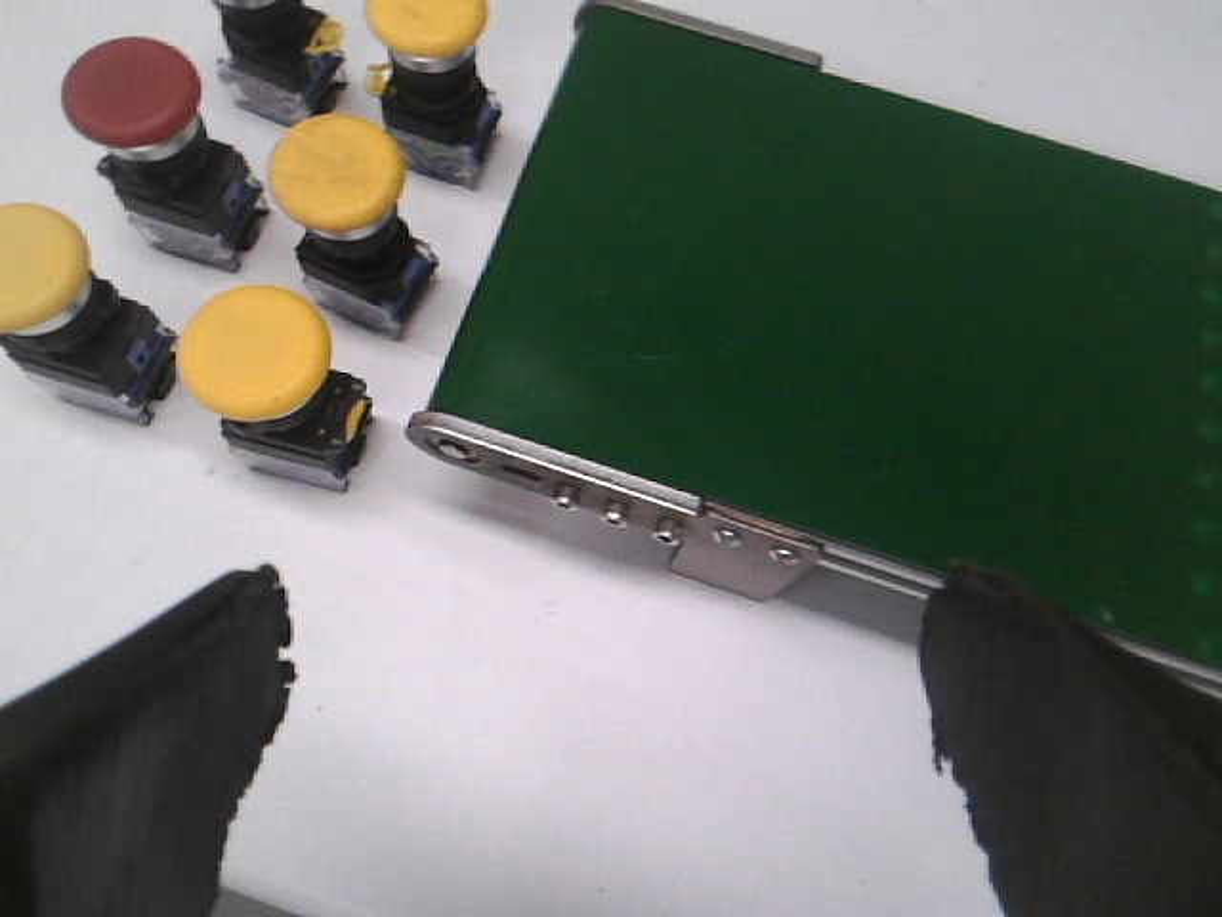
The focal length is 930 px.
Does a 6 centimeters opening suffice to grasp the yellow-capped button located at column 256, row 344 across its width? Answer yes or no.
Yes.

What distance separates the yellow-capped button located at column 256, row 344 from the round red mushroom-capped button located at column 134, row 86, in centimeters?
9 centimeters.

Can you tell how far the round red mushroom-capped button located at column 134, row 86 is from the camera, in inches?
11 inches.

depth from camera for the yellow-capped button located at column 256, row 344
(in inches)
10 inches.

